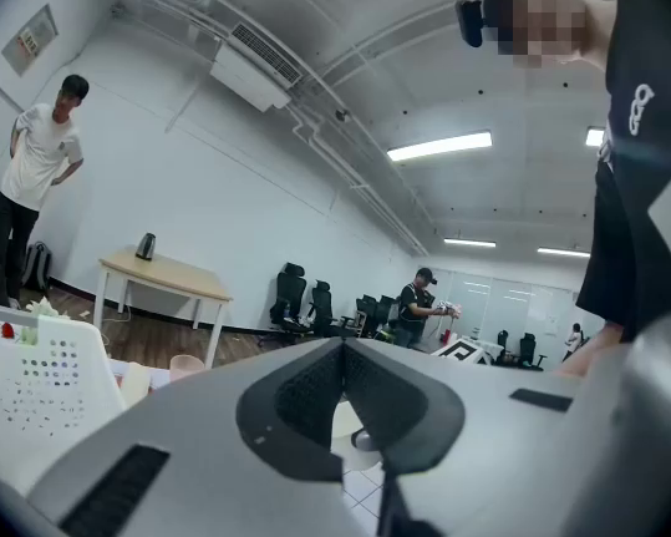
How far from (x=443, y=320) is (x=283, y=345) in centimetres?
350.5

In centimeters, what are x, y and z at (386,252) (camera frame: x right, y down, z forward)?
(131.5, -40.6, 472.9)

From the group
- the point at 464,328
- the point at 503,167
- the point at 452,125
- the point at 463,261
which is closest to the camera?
the point at 452,125

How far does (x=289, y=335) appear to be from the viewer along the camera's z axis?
2937mm

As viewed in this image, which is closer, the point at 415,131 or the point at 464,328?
the point at 415,131

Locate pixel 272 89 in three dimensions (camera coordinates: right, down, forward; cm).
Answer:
(-71.1, -194.1, 146.7)

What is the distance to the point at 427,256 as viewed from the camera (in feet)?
18.114

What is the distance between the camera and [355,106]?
221.9cm

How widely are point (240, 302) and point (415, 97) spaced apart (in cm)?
363.6

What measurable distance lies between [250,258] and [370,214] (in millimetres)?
2712

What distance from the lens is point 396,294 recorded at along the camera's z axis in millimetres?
5528

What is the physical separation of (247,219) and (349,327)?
2.685 m

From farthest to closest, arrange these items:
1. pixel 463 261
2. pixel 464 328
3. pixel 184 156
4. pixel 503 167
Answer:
pixel 463 261 > pixel 464 328 > pixel 503 167 > pixel 184 156

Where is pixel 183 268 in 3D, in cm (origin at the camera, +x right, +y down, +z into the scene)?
(-152.5, 3.3, 160.4)

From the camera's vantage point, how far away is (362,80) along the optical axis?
1.729m

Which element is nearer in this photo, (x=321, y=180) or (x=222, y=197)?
(x=222, y=197)

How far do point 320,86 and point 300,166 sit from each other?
1.195 metres

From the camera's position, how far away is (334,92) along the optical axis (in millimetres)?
1504

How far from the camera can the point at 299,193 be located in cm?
272.0

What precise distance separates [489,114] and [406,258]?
4428mm

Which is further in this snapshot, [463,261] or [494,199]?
[463,261]

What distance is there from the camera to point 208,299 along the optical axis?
50.73 inches

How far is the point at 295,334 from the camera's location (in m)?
3.046
